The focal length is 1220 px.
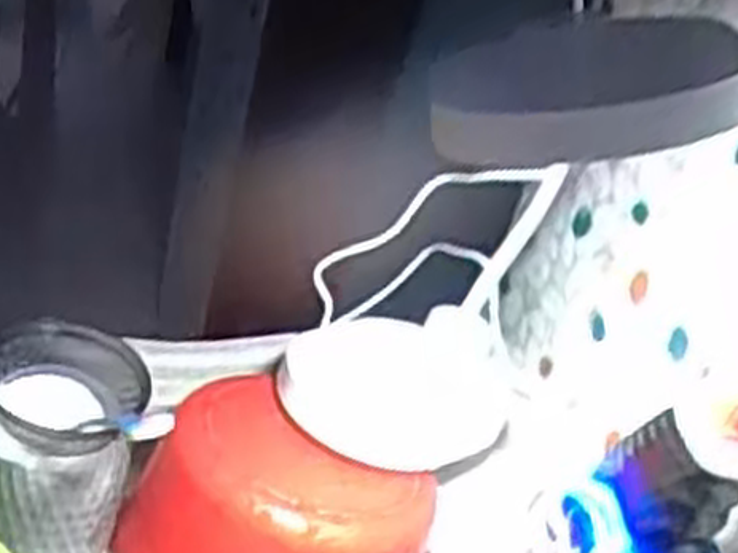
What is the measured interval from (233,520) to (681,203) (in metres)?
0.277

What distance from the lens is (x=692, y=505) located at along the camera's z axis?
55.9cm

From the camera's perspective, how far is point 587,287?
765 mm

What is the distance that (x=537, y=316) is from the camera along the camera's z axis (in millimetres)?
814

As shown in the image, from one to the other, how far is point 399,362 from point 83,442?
0.213m

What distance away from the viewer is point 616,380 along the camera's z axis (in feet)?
2.422

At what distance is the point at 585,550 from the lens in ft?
1.939

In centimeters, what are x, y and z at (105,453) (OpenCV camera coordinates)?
(-14.8, 10.0, 68.0)

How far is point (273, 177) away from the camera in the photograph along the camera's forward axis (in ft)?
5.051

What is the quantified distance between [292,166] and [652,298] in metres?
0.857

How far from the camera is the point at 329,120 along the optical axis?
4.765 feet

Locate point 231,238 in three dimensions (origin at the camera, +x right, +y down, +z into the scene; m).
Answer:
(-0.186, -0.051, 1.664)

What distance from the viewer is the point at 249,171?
1540mm

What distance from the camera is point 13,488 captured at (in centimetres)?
68.3

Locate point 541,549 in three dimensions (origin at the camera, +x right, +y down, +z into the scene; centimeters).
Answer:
(8.2, 13.7, 63.6)

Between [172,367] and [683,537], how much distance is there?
1.151 feet
